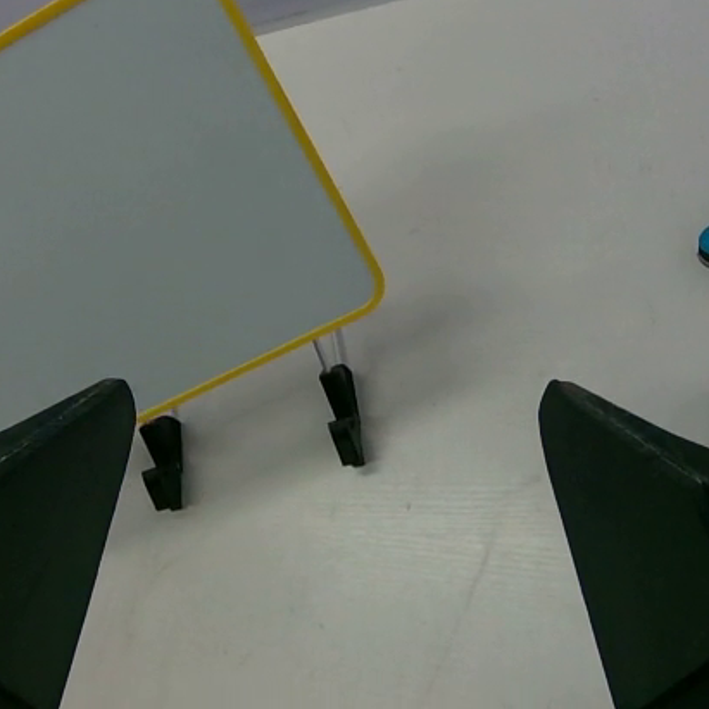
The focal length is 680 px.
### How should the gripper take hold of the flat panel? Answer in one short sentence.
Grip it gently by its rim and keep it level so that nothing attached to it gets knocked.

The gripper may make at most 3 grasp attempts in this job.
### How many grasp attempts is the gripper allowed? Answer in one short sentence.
It is allowed at most 3 grasp attempts.

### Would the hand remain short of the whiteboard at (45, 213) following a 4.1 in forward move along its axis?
yes

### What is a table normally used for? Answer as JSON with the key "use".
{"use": "holding things up at a convenient height for work or meals"}

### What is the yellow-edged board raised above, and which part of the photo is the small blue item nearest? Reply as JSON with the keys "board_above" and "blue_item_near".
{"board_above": "pale tabletop", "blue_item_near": "right edge"}

